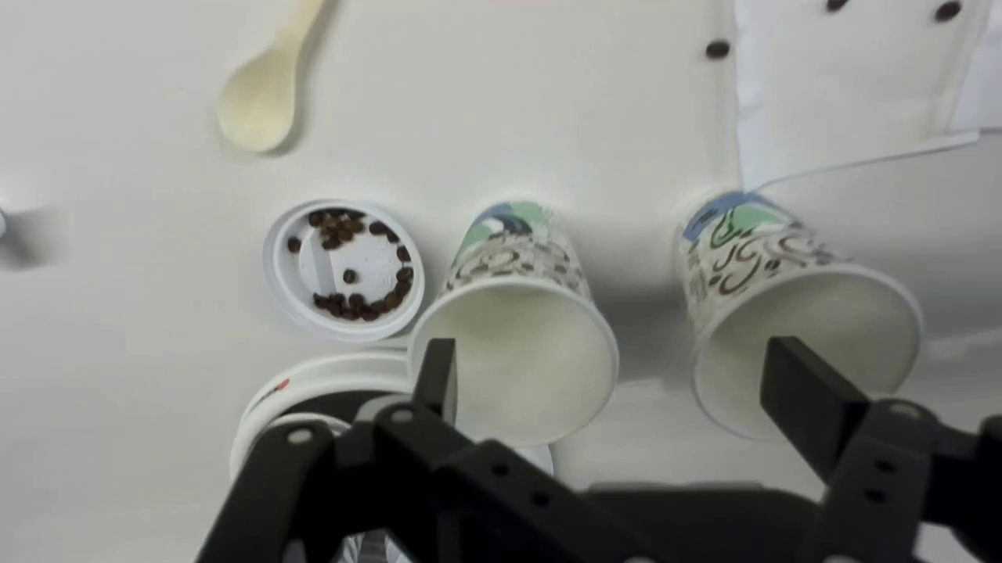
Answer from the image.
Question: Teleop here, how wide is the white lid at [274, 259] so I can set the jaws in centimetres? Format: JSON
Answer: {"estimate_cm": 9.4}

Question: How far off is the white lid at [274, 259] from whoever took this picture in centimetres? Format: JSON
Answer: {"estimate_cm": 33.4}

